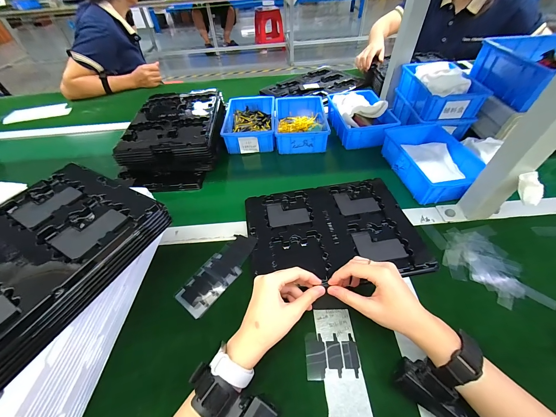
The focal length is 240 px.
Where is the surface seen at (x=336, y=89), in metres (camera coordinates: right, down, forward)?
(0.216, -0.439, 0.884)

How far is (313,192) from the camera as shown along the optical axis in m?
0.507

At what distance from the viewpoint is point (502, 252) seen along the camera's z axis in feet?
1.388

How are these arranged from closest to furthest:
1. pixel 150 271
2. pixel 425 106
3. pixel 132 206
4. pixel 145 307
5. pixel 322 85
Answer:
pixel 132 206
pixel 145 307
pixel 150 271
pixel 425 106
pixel 322 85

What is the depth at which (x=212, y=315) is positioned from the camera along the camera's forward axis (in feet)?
1.210

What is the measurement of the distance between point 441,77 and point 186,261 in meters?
0.742

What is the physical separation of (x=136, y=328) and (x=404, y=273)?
0.433m

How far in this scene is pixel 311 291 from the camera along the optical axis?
317 millimetres

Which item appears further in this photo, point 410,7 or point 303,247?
point 410,7

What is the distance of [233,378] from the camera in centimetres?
26.2

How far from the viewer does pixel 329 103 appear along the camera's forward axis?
0.702m

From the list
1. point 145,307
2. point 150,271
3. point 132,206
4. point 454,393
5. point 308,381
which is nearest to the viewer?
point 454,393

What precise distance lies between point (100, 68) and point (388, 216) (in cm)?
118.4

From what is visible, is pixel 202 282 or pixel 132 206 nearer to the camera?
pixel 132 206

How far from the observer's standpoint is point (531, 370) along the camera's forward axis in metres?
0.339

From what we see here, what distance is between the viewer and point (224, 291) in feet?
1.292

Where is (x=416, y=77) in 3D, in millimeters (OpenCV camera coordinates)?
(355, -335, 613)

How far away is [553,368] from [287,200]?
0.460m

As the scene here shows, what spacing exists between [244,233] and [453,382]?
353 mm

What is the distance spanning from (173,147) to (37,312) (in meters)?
0.390

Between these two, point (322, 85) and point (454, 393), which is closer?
point (454, 393)

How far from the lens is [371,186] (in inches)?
20.01

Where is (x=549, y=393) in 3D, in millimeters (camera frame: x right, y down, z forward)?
(366, 249, 321)
